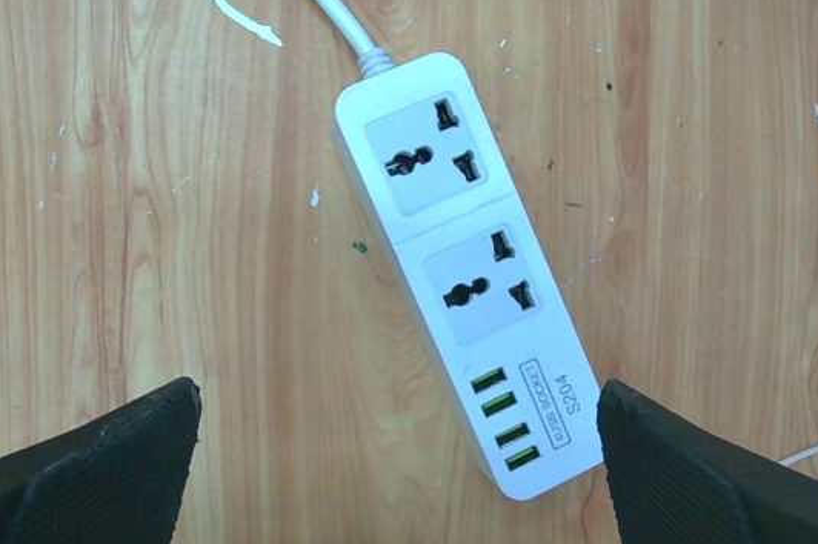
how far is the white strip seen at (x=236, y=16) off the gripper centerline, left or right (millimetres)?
left 64

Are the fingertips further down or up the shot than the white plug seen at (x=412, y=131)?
down

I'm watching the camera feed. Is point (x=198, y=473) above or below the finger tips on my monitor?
below

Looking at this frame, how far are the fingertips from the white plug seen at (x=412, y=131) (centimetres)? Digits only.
11.2

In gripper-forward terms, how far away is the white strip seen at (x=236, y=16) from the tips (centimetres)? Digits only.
16.0

